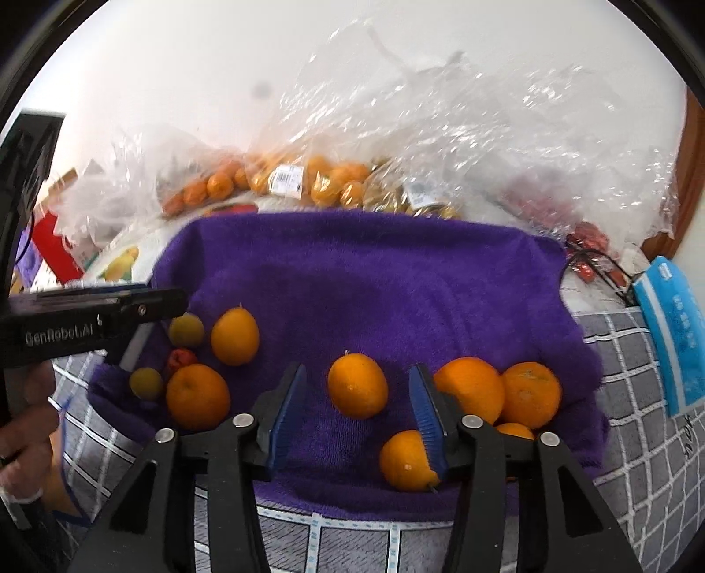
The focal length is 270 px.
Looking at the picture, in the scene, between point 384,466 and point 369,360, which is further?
point 369,360

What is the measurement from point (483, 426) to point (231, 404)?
14.7 centimetres

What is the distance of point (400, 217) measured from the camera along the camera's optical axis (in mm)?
224

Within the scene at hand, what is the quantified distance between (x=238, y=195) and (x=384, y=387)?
335mm

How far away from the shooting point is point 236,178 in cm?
33.6

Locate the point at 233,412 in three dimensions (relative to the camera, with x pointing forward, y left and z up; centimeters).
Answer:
(14.9, 7.8, -7.1)

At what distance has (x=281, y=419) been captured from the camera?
0.253 ft

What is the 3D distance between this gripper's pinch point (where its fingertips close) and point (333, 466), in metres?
0.057

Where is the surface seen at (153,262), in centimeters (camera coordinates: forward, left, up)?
(25.6, 24.5, 4.6)

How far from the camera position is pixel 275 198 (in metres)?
0.325

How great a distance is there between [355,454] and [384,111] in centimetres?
32.2

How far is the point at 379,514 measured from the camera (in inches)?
3.92

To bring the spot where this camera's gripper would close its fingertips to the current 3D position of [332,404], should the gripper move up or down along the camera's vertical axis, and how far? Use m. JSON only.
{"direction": "down", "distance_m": 0.026}

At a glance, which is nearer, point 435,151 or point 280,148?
point 435,151

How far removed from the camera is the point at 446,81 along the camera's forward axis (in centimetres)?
21.3

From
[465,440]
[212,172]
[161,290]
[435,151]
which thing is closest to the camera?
[465,440]

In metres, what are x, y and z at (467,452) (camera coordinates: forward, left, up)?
(0.066, -0.032, -0.045)

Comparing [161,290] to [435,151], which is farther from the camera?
[435,151]

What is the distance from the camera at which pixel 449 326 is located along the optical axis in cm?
18.6

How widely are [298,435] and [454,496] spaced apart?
0.092m

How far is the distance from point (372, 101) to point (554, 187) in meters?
0.214

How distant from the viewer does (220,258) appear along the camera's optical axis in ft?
0.774

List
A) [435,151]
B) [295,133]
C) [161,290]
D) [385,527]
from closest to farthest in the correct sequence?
1. [385,527]
2. [161,290]
3. [435,151]
4. [295,133]

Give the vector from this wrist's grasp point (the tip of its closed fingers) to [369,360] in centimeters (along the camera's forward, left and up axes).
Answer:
(1.8, -0.5, 0.3)

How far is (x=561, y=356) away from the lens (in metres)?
0.135

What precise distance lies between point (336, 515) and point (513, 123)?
30.9cm

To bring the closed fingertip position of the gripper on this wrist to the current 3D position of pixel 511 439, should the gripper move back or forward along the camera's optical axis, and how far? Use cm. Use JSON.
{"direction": "back", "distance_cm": 6.0}
